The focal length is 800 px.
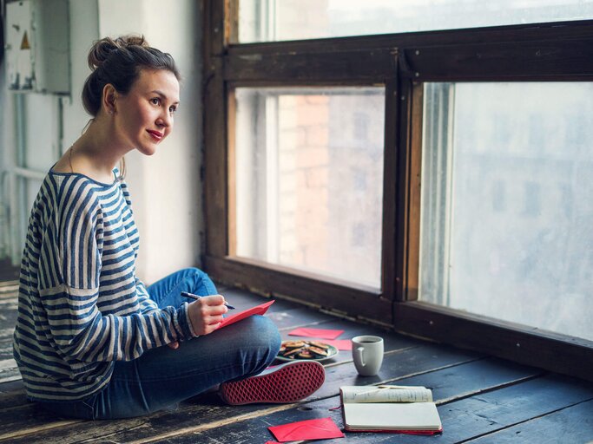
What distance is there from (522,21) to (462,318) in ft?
3.22

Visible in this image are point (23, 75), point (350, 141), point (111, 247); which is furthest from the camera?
point (23, 75)

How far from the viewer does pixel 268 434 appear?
2.01 meters

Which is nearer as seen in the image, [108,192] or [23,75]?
[108,192]

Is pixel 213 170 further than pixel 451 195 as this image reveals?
Yes

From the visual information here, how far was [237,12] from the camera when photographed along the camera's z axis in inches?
140

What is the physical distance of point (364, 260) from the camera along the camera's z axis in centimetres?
314

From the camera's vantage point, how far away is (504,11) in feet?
8.19

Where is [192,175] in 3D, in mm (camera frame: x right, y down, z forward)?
(-485, -216, 3736)

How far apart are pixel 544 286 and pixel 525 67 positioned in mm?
684

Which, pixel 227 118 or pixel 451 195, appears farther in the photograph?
pixel 227 118

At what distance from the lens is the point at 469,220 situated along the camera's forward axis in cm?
272

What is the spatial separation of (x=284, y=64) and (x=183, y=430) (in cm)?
173

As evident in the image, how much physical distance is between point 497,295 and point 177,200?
5.33ft

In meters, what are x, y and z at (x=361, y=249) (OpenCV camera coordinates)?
(0.25, 0.11, 3.14)

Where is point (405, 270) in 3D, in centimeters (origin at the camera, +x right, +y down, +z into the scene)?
(39, 17, 286)

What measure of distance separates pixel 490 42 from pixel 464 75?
5.3 inches

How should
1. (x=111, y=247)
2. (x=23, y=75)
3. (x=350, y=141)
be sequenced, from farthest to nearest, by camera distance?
(x=23, y=75) > (x=350, y=141) > (x=111, y=247)

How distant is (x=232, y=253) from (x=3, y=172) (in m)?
1.29

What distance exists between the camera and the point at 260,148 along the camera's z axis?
360 cm

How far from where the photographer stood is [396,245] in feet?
9.44

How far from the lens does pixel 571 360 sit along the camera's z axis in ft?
7.92

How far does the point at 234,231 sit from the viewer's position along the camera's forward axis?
145 inches
